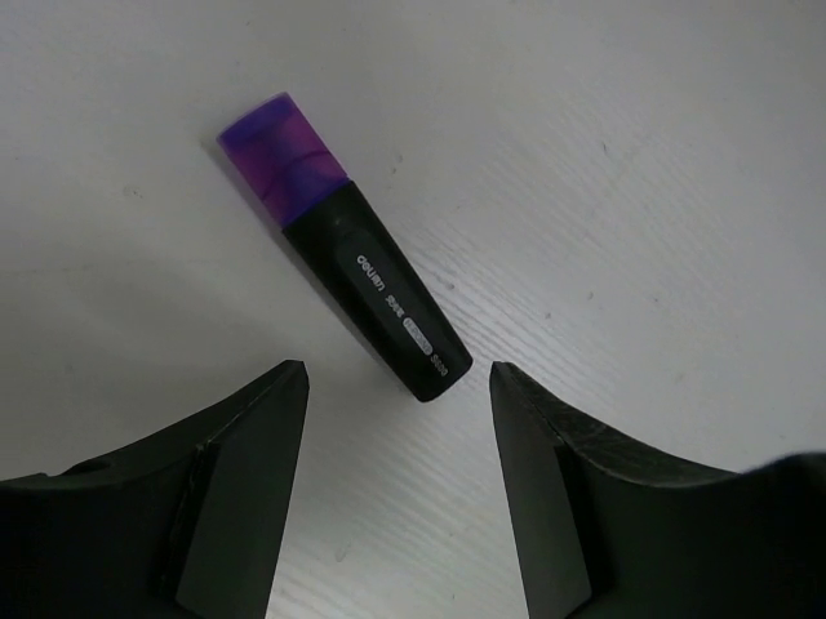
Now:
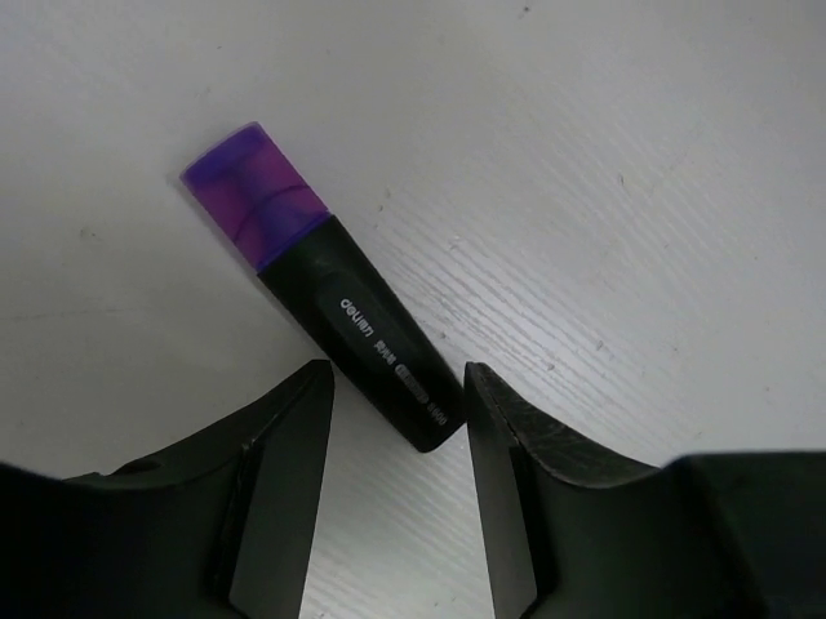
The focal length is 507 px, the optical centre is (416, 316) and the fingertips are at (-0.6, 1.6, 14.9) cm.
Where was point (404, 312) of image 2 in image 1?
[412, 272]
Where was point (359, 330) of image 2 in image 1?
[372, 284]
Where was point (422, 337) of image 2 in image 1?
[427, 295]
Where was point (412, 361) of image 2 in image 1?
[418, 316]
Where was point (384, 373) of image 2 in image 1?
[393, 325]
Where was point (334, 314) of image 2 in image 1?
[351, 268]
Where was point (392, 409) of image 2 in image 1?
[400, 358]
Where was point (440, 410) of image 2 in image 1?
[442, 362]
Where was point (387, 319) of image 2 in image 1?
[397, 276]
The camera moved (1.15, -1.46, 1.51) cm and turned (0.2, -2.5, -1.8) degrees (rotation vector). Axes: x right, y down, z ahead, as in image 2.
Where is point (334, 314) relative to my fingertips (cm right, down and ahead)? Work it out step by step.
In image 1: (351, 268)
Lens distortion: small
Without the rotation = (351, 268) rotated by (-0.2, 2.5, 1.8) degrees = (375, 268)
Shift in y = 268 - 314 = -46 px
Pixels from centre = 268 - 316 = -48 px
Depth = (focal length * move down - pixels from centre * move ahead) / shift = (507 * (-1.46) - (-48) * 1.51) / (-46) = (-740.22 - (-72.48)) / (-46) = -667.74 / (-46) = 14.5 cm
Right of the camera = (x - centre x) * depth / focal length = (334 - 416) * 14.5 / 507 = -2.3 cm
Down from the camera = (y - centre y) * depth / focal length = (314 - 316) * 14.5 / 507 = -0.1 cm
From the fingertips = (right, down, depth) - fingertips = (-2.3, -0.1, 14.5) - (-0.6, 1.6, 14.9) = (-1.7, -1.7, -0.4) cm
Is that point where the fingertips would close? maybe
